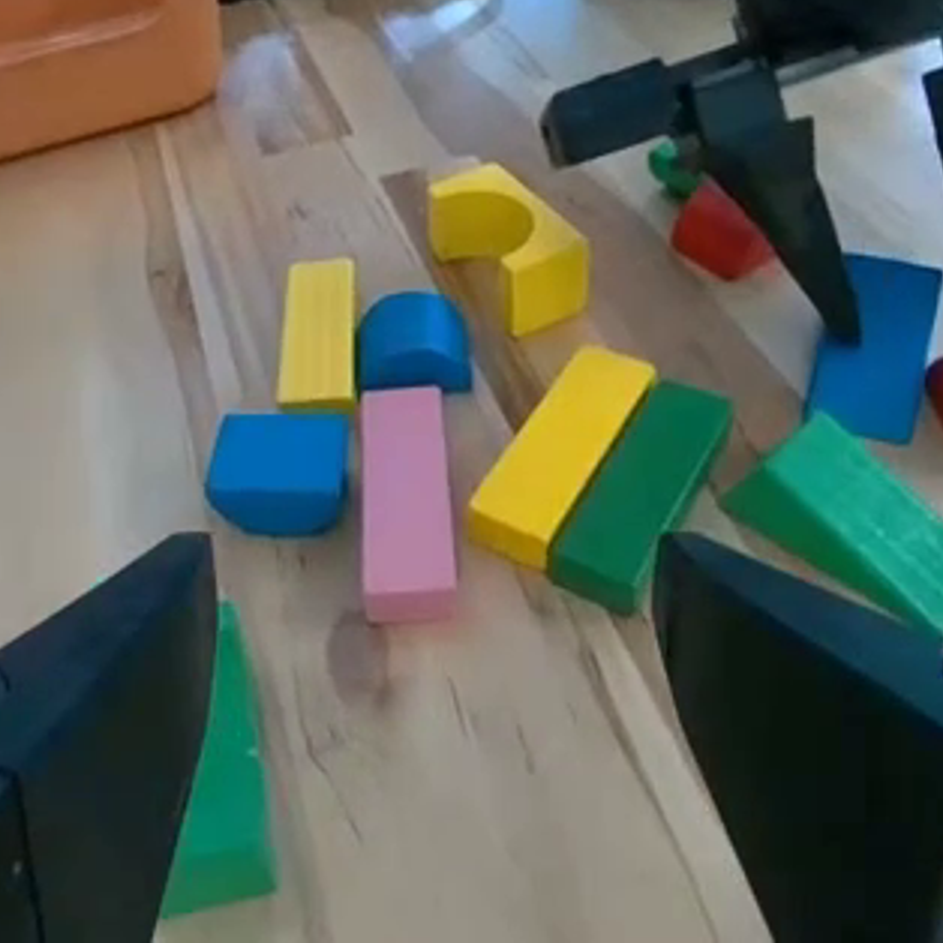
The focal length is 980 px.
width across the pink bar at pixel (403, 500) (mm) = 25
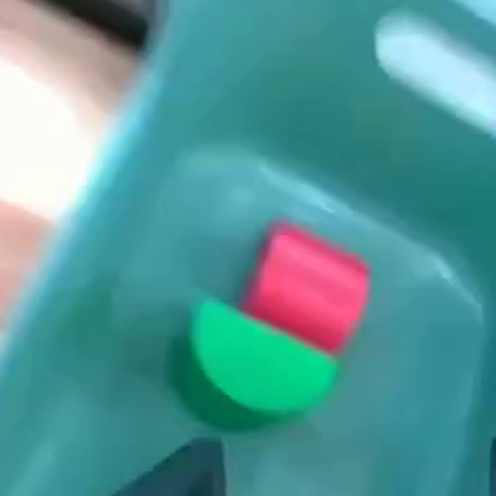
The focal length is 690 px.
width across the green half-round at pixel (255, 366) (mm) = 38
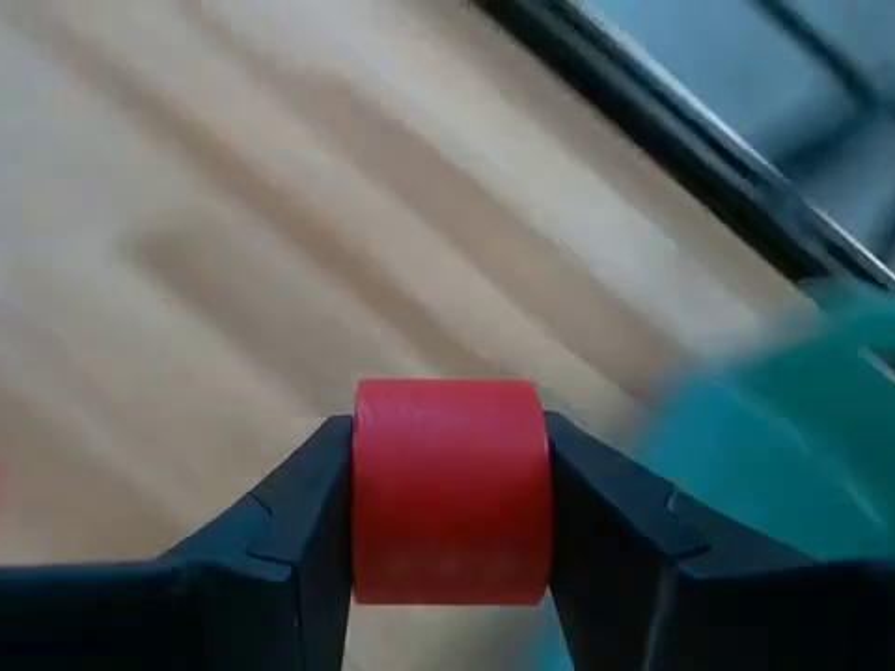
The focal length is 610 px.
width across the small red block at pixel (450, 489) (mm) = 29
